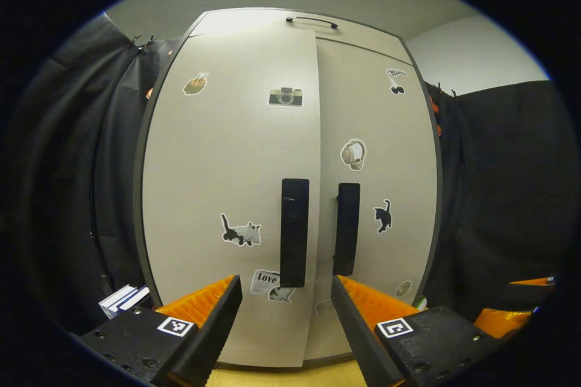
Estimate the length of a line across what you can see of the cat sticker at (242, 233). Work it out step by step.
True size ≈ 4.9 cm
Edge pixels: (223, 228), (260, 238)
Size in pixels = √((260 - 223)² + (238 - 228)²) = 38 px
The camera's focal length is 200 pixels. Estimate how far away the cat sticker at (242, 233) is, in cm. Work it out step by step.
Depth = focal length × true size / size in pixels = 200 × 4.9 / 38 = 25.8 cm
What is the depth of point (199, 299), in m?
0.101
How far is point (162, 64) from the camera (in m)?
0.502
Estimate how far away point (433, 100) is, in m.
0.698
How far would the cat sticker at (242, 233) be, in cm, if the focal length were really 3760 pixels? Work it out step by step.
Depth = focal length × true size / size in pixels = 3760 × 4.9 / 38 = 484.8 cm
